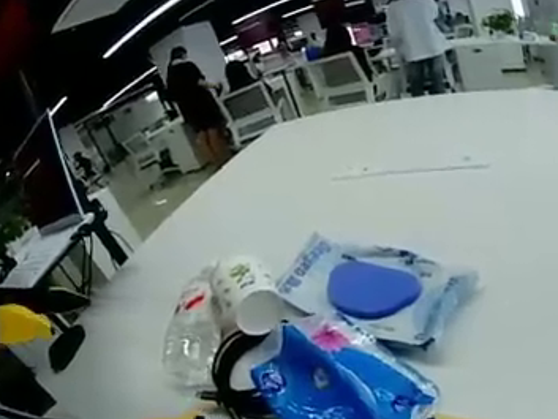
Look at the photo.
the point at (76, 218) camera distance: 60 cm
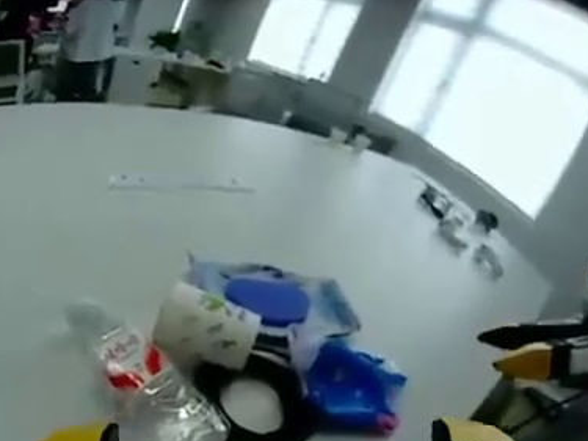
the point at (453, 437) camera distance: 8 cm
